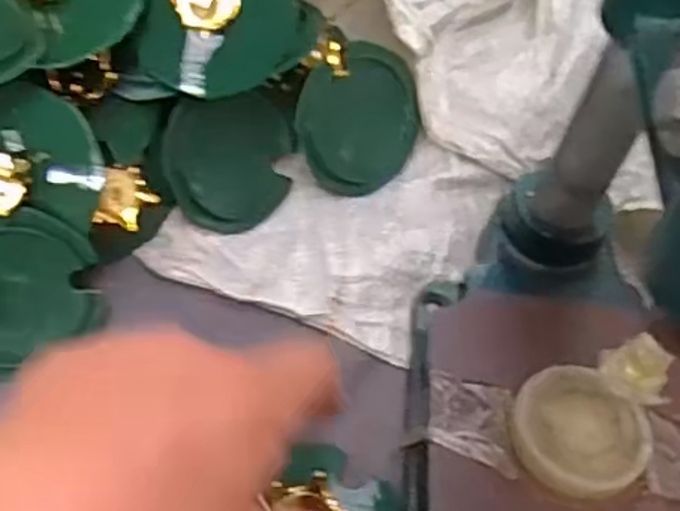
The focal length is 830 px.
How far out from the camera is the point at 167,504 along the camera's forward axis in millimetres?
200

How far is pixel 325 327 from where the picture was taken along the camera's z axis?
15.10 inches

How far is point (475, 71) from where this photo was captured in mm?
468

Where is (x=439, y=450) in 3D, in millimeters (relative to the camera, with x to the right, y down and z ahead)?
(38, 76, 333)

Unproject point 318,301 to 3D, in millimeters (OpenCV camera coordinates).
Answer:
(-10, 22, 390)

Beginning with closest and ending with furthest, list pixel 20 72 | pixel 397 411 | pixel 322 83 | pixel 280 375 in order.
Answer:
1. pixel 280 375
2. pixel 20 72
3. pixel 397 411
4. pixel 322 83

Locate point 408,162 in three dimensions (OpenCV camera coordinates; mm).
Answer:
(36, -50, 451)

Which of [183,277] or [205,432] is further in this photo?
[183,277]

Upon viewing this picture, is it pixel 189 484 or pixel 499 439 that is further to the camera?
pixel 499 439

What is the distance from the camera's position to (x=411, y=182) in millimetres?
442

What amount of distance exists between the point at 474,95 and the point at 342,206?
0.095 meters

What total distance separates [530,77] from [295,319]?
0.183 m

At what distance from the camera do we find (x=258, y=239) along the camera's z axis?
413 millimetres

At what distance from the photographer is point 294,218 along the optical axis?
0.422m

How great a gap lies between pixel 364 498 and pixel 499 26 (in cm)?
29.9

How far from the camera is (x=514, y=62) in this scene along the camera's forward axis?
462 millimetres

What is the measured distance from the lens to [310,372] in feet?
0.836

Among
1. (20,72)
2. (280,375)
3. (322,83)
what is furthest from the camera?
(322,83)

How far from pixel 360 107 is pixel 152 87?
10.9 centimetres

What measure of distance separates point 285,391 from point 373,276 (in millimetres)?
166

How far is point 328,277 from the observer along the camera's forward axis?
0.395 meters

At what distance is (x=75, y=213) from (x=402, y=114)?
0.597 feet

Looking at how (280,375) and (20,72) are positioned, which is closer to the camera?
(280,375)
